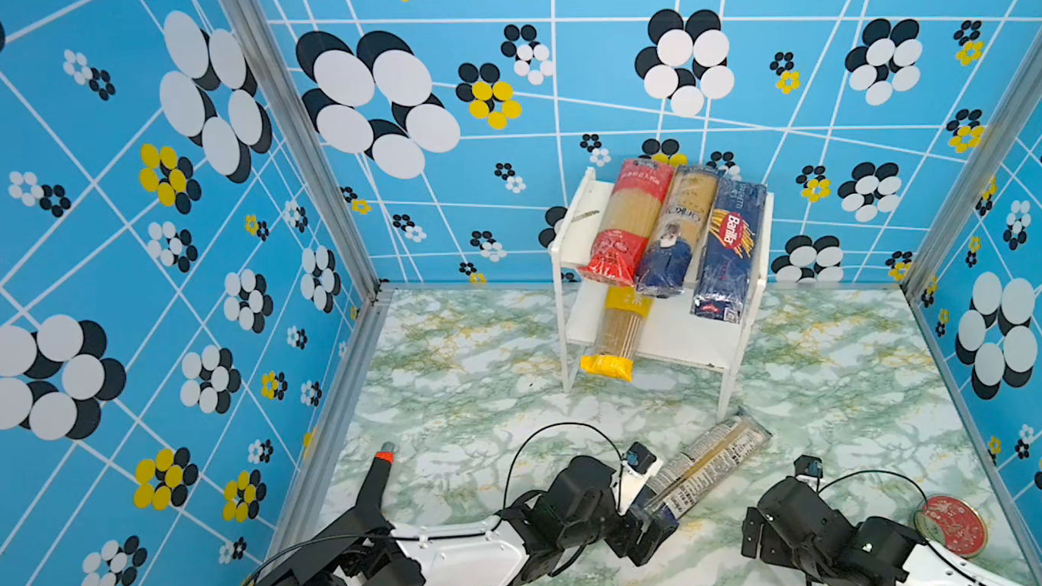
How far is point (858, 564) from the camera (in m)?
0.576
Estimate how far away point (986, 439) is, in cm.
102.7
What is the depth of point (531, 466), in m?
0.971
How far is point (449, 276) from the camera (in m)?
1.253
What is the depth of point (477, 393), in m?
1.057
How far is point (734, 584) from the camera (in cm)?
84.3
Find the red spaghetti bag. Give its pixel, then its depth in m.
(616, 255), 0.741 m
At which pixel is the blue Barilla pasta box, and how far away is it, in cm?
(735, 221), 78.9 cm
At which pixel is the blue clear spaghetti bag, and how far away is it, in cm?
(681, 219), 80.8 cm
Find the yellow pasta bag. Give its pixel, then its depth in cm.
(628, 312), 92.5 cm
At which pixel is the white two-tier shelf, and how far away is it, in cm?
(665, 336), 92.4 cm
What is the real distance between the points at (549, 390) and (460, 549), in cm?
52.6
